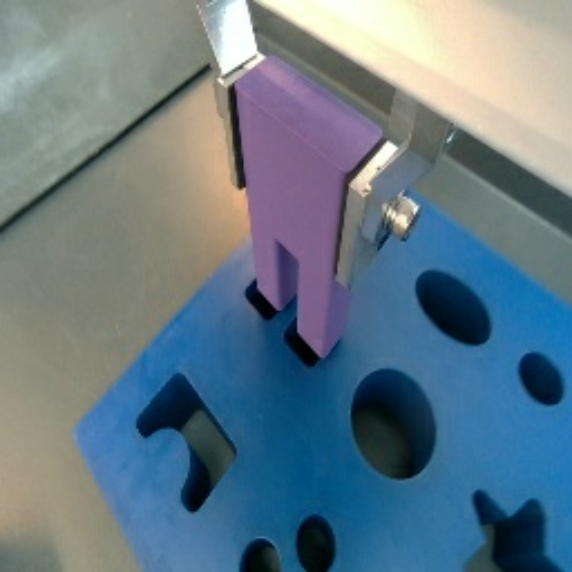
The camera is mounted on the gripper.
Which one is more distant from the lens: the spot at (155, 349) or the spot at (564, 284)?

For the spot at (155, 349) versus the spot at (564, 284), the deeper object is the spot at (564, 284).

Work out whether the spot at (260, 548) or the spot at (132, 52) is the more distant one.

In terms of distance to the camera, between the spot at (260, 548) and the spot at (132, 52) the larger belongs to the spot at (132, 52).

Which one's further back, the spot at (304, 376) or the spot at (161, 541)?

Of the spot at (304, 376) and the spot at (161, 541), the more remote from the camera is the spot at (304, 376).

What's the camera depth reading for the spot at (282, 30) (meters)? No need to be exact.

From where the picture was taken, the spot at (282, 30) is about 0.42 meters away.

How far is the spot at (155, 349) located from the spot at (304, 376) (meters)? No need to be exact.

Straight-line distance, the spot at (155, 349) to the spot at (304, 376): 0.09 meters.

